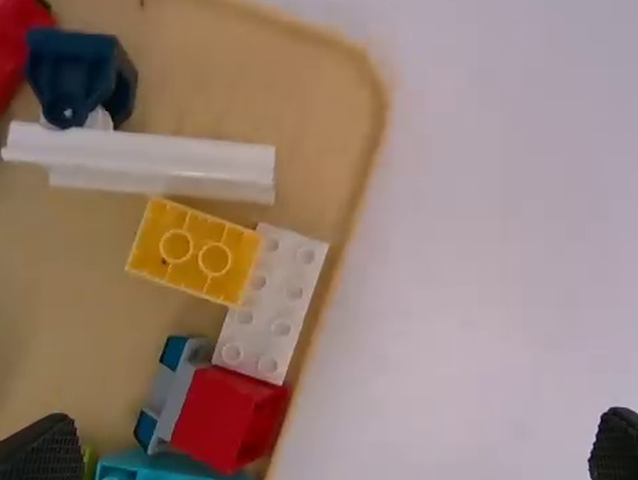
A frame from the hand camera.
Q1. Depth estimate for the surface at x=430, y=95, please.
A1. 9.8 in

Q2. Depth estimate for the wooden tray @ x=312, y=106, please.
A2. 9.6 in

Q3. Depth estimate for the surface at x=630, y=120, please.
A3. 9.9 in

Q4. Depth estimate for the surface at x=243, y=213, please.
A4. 9.5 in

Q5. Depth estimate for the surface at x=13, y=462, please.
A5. 3.0 in

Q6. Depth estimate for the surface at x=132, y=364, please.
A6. 9.4 in

